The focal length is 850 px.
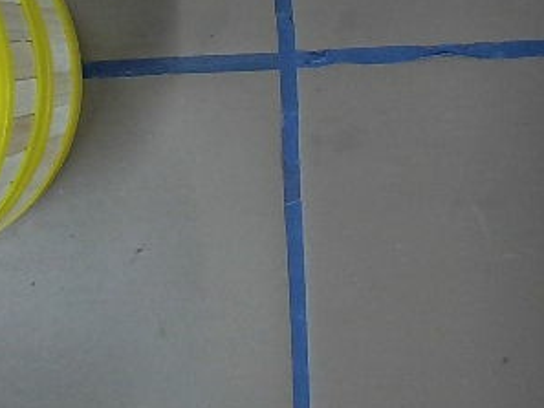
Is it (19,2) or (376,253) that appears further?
(376,253)

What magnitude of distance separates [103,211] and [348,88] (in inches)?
6.39

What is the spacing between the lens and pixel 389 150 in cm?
49.7

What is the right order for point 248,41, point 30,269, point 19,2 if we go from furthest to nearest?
1. point 30,269
2. point 248,41
3. point 19,2

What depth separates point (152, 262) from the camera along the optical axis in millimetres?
517

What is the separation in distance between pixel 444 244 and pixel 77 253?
0.22 m

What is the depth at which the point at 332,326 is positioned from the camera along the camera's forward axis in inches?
20.41

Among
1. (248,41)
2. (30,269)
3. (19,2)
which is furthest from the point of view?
(30,269)

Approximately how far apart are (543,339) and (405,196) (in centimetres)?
12.1

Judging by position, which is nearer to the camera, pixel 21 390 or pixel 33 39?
pixel 33 39

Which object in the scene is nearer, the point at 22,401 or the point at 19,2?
the point at 19,2

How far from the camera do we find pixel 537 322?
1.678 feet

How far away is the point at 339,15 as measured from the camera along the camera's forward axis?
48.4 cm

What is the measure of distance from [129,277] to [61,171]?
75 mm

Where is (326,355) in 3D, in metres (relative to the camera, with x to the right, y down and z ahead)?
(0.034, 0.092, 0.522)

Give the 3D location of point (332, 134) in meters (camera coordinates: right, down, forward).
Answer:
(0.035, -0.041, 0.497)

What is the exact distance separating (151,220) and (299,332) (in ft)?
0.37

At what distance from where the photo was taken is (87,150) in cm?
50.6

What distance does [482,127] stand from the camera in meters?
0.49

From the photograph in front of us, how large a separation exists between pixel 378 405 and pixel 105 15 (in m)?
0.28

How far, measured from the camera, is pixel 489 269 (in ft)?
1.66

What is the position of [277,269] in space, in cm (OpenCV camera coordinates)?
(0.3, 3.9, 51.4)

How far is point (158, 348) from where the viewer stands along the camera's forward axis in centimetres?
52.7
